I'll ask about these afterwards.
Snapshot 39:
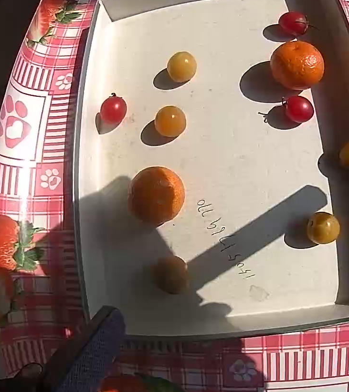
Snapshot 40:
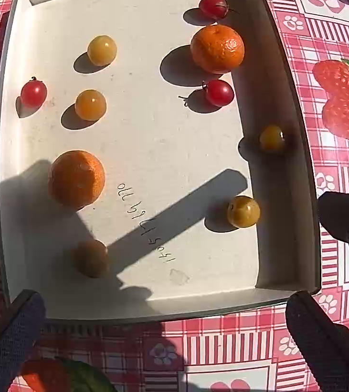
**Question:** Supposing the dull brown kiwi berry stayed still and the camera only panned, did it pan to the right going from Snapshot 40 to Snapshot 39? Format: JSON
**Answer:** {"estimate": "no"}

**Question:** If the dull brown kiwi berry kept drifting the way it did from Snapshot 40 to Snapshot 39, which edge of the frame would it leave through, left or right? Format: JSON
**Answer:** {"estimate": "right"}

